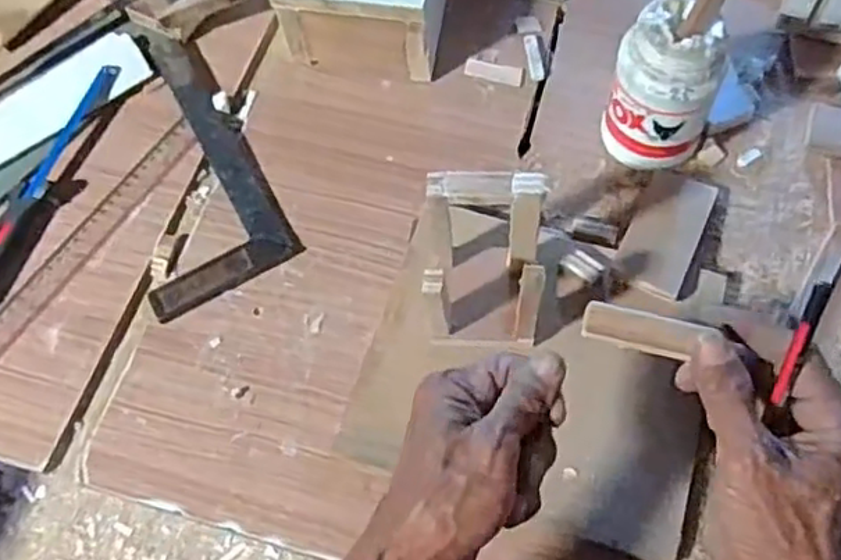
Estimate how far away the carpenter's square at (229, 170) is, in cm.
67.7
